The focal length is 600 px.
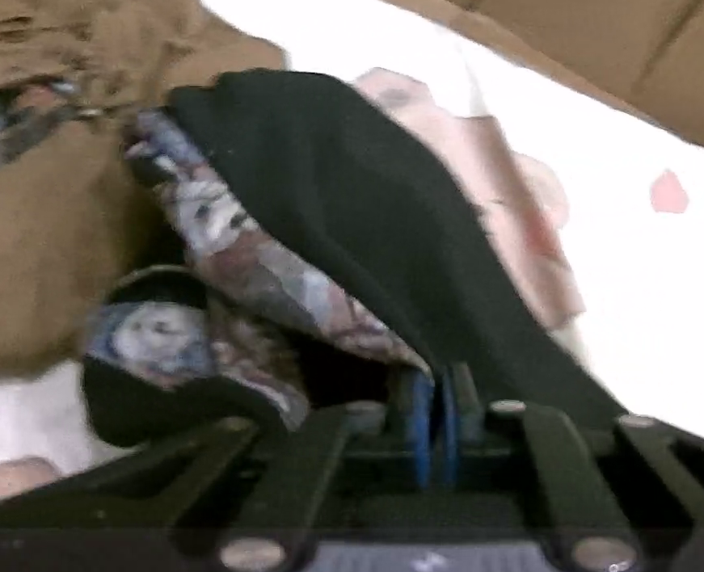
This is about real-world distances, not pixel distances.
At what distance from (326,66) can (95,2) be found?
0.186 metres

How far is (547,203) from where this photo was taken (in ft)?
1.463

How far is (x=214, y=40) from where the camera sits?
0.390 metres

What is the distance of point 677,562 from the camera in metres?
0.053

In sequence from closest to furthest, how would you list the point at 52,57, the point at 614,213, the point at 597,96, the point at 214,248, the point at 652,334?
1. the point at 214,248
2. the point at 52,57
3. the point at 652,334
4. the point at 614,213
5. the point at 597,96

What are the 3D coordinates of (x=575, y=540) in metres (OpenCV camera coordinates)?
(0.024, 0.029, 0.060)

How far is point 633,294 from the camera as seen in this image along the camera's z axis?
42.7cm

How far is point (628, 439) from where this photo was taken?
8.4 centimetres

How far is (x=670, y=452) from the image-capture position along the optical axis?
0.260 feet

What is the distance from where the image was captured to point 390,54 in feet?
1.569

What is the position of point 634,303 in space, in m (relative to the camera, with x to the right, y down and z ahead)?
(0.215, 0.016, 0.422)

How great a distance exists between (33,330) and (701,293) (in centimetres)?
49.4

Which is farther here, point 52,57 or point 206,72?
point 206,72

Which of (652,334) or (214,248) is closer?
(214,248)

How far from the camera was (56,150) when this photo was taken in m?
0.269

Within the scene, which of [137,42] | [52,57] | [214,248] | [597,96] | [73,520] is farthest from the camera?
[597,96]

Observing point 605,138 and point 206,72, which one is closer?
point 206,72

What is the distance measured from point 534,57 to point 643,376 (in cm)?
38.5

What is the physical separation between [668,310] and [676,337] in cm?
2.5

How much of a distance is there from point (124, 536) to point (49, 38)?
305mm

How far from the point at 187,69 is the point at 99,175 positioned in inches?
4.91

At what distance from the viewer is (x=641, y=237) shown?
468mm

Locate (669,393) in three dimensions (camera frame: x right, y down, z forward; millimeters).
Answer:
(227, 82, 387)
